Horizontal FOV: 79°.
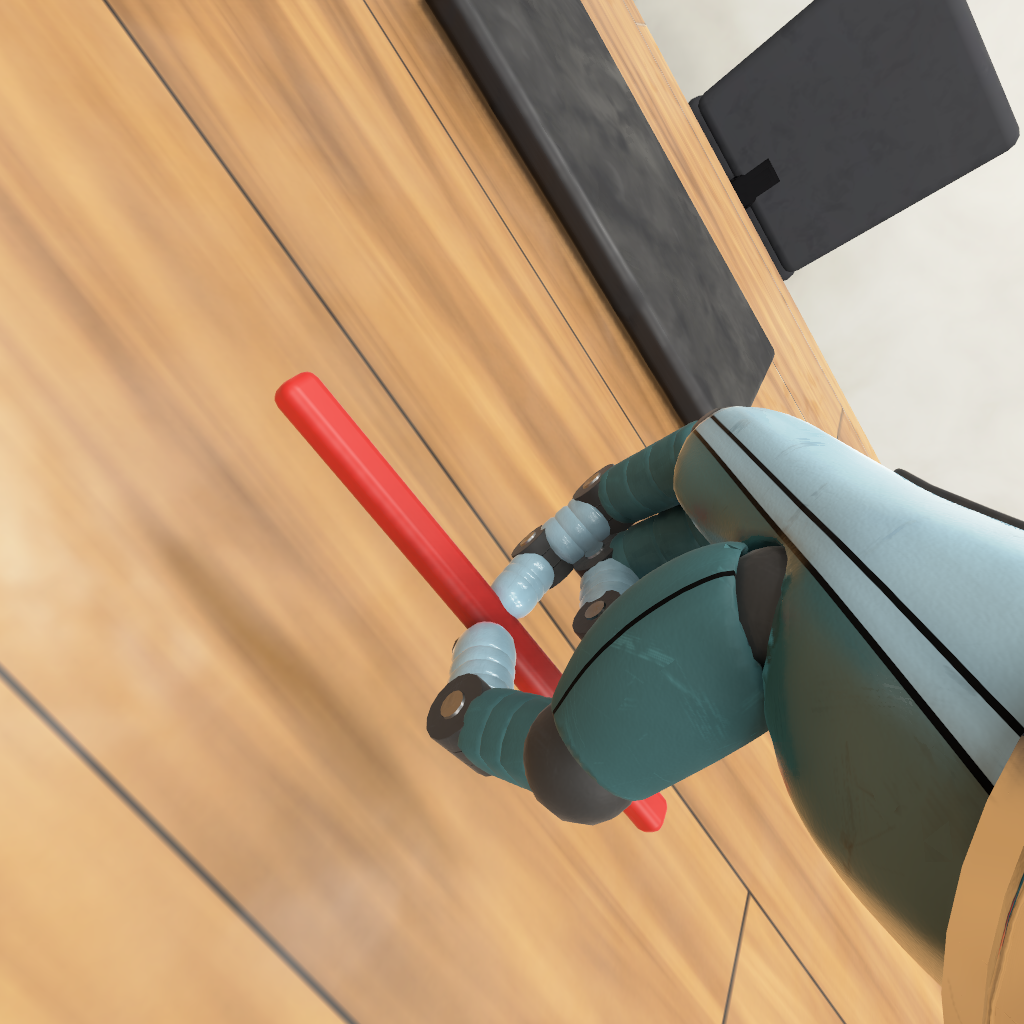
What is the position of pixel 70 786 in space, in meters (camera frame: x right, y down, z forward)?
(-0.094, 0.058, 0.132)

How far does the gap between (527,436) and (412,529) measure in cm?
15.3

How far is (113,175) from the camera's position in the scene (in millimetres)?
181

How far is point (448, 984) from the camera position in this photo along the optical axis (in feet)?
0.576

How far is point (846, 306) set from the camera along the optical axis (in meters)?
2.341

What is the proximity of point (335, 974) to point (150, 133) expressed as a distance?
0.247 meters

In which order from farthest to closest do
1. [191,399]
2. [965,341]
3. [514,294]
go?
[965,341]
[514,294]
[191,399]

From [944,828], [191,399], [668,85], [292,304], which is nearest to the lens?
[944,828]

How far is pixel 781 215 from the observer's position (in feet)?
4.965

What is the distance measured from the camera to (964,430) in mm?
2375

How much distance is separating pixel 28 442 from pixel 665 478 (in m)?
0.147

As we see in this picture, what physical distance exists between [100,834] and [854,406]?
2842 millimetres

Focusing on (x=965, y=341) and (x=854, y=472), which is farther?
(x=965, y=341)

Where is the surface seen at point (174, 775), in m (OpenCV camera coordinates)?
(-0.079, 0.062, 0.146)

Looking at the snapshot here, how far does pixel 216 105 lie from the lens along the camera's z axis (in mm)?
215

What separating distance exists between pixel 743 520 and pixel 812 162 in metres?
1.699

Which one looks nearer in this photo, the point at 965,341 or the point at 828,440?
the point at 828,440

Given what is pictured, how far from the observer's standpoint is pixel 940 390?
2342mm

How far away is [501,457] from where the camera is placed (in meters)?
0.262

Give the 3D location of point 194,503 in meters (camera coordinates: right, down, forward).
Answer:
(-0.086, -0.002, 0.168)

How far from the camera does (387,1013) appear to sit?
16.2cm

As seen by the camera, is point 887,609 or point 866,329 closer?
point 887,609

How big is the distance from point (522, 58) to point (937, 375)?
2.545 metres
